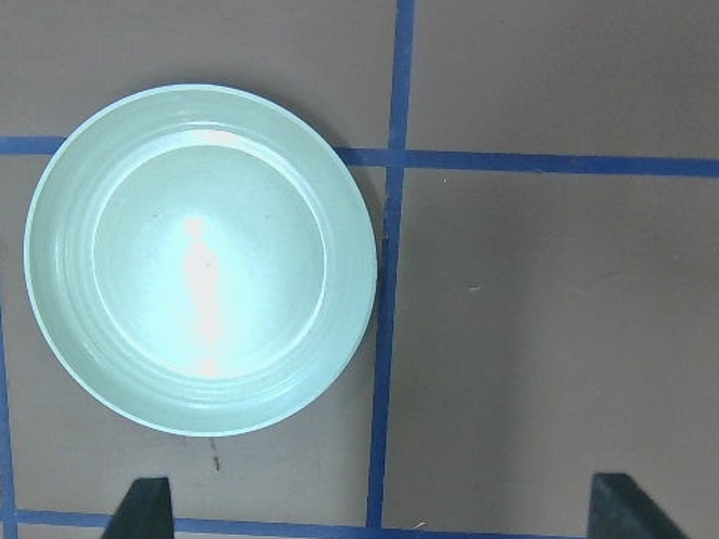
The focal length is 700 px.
90 millimetres of clearance, enough for the pale mint-green plate? Answer: No.
